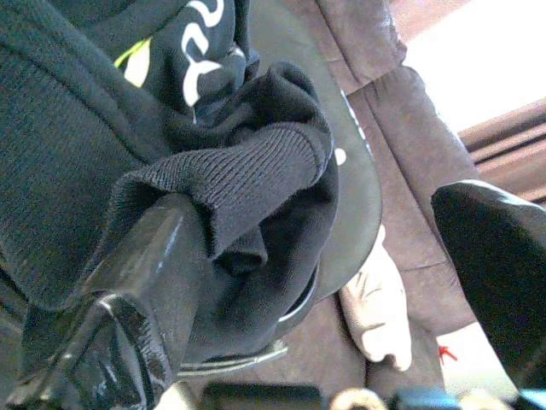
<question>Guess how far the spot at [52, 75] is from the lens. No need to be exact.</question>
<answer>9 centimeters</answer>
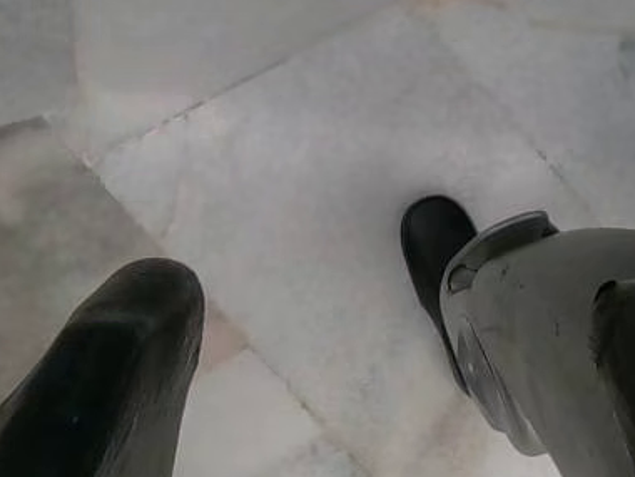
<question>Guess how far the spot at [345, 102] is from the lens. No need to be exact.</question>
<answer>63 centimeters</answer>
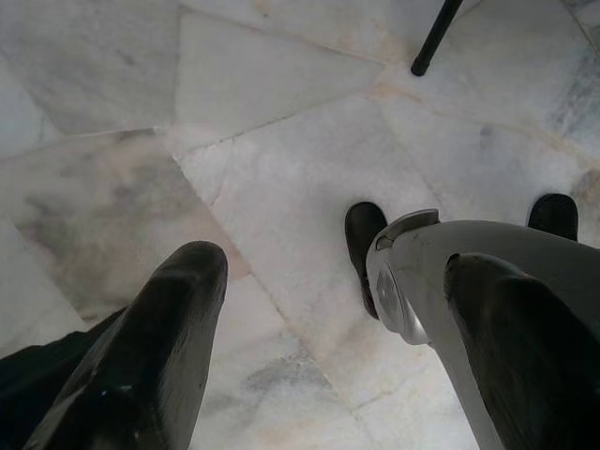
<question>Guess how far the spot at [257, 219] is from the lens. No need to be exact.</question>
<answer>64 centimeters</answer>
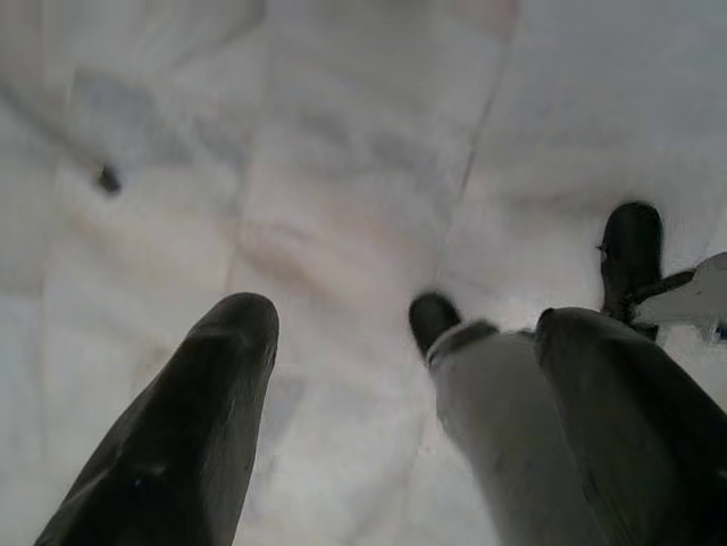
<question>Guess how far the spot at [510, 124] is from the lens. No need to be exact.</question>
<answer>62 centimeters</answer>
